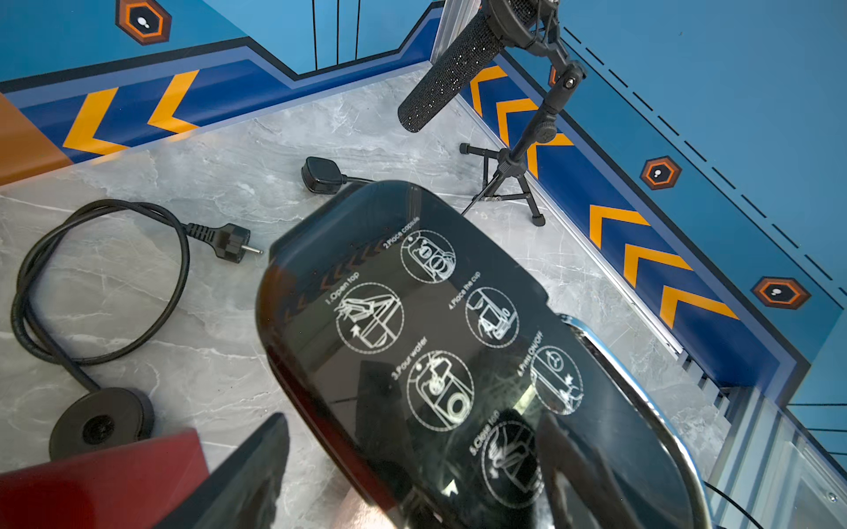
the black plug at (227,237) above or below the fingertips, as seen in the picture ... above
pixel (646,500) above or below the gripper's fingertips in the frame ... below
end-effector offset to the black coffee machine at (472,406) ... right 0.7 in, up 0.2 in and forward 0.1 in
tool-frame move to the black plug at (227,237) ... left 7.7 in, down 1.3 in and forward 8.8 in
